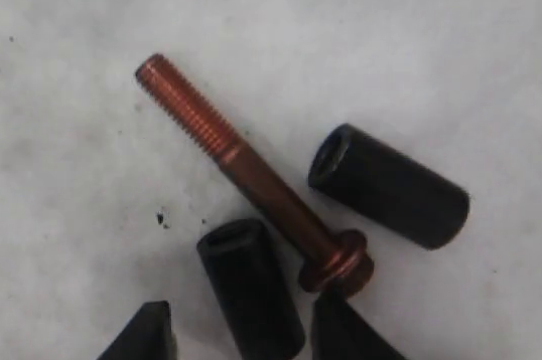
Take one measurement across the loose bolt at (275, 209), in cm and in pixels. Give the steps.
Actual size ≈ 6.1 cm
Opposite edges: (154, 99), (362, 287)
Size in pixels = sqrt((362 - 154)^2 + (287 - 99)^2) = 280 px
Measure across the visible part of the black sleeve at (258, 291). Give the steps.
Actual size ≈ 1.6 cm
Opposite edges: (220, 307), (285, 281)
Size in pixels = sqrt((285 - 220)^2 + (307 - 281)^2) = 70 px
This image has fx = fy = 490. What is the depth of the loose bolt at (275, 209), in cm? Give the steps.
Depth = focal length * actual size / size in pixels = 490 * 6.1 / 280 = 10.7 cm
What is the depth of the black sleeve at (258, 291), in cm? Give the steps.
Depth = focal length * actual size / size in pixels = 490 * 1.6 / 70 = 11.2 cm
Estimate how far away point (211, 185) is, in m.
0.113
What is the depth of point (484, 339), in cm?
13.0
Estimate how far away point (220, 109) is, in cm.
10.7
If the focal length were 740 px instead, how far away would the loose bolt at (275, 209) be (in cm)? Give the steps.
Depth = focal length * actual size / size in pixels = 740 * 6.1 / 280 = 16.1 cm
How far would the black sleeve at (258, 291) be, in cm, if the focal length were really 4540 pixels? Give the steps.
Depth = focal length * actual size / size in pixels = 4540 * 1.6 / 70 = 103.8 cm
